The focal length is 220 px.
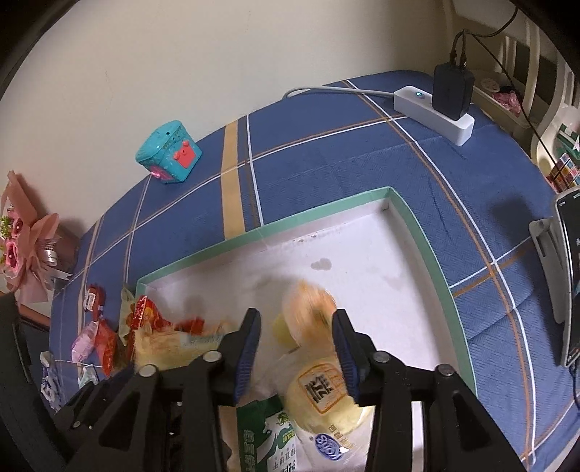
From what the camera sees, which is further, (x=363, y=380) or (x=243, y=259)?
(x=243, y=259)

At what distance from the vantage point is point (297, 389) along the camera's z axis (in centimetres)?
11.8

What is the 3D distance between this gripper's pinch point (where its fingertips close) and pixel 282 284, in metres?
0.070

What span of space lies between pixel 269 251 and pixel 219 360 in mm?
147

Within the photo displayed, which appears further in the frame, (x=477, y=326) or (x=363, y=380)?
(x=477, y=326)

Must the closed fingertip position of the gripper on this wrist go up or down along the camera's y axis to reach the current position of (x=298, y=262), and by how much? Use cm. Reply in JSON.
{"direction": "up", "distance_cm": 3.0}

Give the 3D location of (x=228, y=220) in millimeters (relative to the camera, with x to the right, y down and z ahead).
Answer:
(-75, -40, 249)

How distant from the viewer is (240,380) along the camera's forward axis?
7.2 centimetres

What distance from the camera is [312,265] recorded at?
196 millimetres

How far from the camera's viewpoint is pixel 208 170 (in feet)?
1.011

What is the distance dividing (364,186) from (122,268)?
37.7 centimetres

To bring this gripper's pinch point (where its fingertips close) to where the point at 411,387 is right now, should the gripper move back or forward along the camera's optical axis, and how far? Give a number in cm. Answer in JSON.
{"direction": "back", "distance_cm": 6.7}

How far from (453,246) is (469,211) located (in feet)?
0.161

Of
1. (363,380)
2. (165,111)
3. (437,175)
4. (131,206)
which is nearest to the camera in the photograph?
(363,380)

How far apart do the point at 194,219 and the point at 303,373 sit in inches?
9.19

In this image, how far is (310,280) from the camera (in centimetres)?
19.1

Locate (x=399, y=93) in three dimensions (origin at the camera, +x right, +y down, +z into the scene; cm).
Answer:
(14.8, -22.7, 22.6)

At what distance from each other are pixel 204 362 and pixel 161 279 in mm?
198

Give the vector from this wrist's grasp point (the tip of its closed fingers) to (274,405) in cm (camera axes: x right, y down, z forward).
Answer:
(-1.5, 7.2, 0.6)

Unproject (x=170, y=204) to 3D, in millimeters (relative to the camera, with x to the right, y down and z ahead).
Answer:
(-194, -80, 307)

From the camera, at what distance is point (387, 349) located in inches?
5.86

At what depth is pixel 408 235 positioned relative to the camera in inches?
6.62

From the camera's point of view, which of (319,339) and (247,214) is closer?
(319,339)

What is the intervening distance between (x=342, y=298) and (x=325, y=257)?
0.039 m

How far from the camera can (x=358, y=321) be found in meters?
0.165

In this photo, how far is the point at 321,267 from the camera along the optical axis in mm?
193

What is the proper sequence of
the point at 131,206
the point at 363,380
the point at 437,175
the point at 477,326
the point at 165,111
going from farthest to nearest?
the point at 131,206 > the point at 165,111 > the point at 437,175 > the point at 477,326 > the point at 363,380
